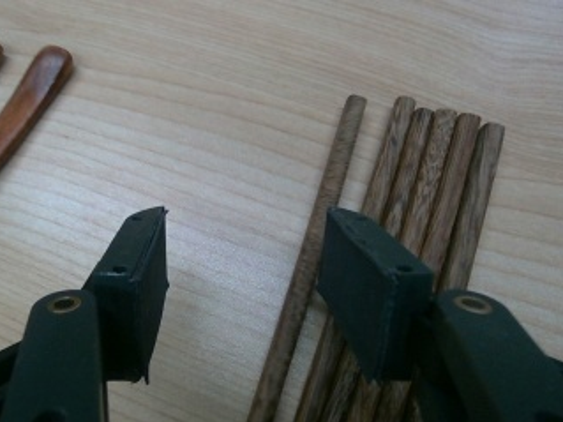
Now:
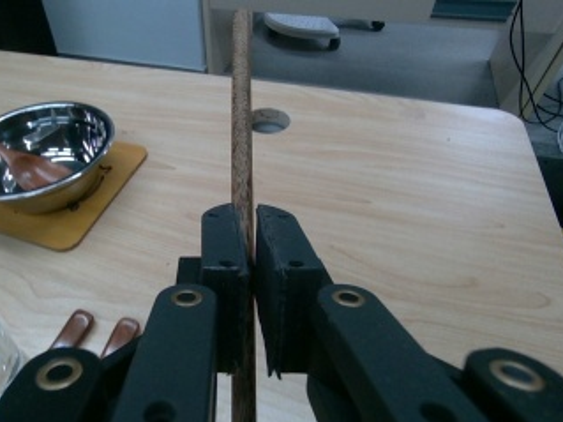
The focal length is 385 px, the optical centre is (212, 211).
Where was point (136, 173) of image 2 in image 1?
out of view
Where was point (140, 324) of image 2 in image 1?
[76, 61]
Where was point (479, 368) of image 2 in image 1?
on the gripper
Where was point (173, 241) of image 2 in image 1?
out of view
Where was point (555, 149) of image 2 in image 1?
out of view
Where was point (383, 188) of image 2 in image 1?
out of view
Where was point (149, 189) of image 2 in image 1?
out of view
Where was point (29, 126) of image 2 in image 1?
out of view
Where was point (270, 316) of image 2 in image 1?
on the gripper
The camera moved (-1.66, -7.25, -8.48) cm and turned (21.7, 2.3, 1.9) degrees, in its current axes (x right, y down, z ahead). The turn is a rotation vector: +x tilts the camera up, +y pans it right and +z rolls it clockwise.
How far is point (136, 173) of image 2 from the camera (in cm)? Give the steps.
Same point in image 1: out of view, so can't triangulate
Depth ≈ 36.3 cm
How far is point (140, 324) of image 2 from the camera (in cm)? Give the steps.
Same point in image 1: (76, 61)
Lens distortion: small
With the camera's turn undone = (76, 61) rotated by (-21.7, -2.3, -1.9) degrees = (66, 217)
Shift in y = 217 - 324 = -107 px
Pixels from centre = 217 - 211 = 6 px
Depth = (focal length × move down - pixels from centre × move ahead) / shift = (385 × (-7.25) - 6 × (-8.48)) / (-107) = (-2791.25 - (-50.88)) / (-107) = -2740.37 / (-107) = 25.6 cm
